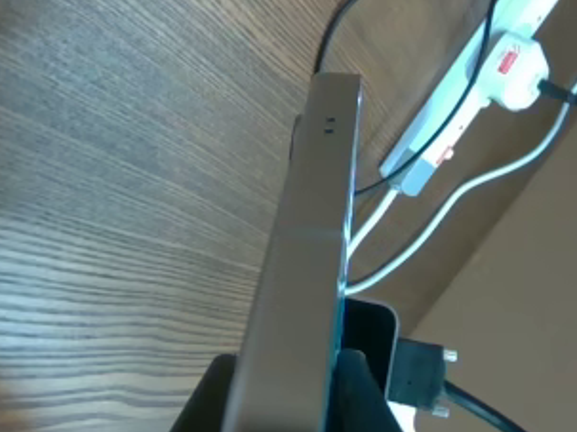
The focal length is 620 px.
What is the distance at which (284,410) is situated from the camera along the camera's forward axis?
6.6 cm

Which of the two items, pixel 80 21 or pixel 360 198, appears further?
pixel 360 198

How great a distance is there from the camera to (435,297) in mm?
872

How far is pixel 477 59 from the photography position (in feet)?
1.541

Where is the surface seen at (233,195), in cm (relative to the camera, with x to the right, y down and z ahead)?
(-3.4, -1.3, 38.3)

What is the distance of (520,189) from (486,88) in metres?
0.427

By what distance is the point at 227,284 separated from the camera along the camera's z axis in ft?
1.459

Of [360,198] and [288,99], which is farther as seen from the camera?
[360,198]

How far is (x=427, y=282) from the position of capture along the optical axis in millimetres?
803

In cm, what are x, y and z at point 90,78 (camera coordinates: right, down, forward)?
(-8.4, -5.8, 25.8)

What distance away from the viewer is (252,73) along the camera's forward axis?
32.7cm

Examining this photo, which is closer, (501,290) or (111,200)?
(111,200)

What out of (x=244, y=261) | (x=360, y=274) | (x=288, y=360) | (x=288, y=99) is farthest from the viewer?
(x=360, y=274)

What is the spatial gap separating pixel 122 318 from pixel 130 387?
0.081 m

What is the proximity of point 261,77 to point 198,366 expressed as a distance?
25.4cm

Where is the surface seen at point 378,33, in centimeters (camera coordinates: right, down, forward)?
(5.7, -11.7, 38.8)

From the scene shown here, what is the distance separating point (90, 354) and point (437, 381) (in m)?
0.237

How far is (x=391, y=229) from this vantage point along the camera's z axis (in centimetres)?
60.4

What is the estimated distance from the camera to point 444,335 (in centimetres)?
87.5

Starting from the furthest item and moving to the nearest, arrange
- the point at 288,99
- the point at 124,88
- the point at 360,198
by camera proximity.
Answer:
the point at 360,198, the point at 288,99, the point at 124,88

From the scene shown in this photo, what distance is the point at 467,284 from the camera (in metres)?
0.873

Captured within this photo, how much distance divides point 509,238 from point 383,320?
27.41 inches

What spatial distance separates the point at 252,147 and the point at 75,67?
137mm
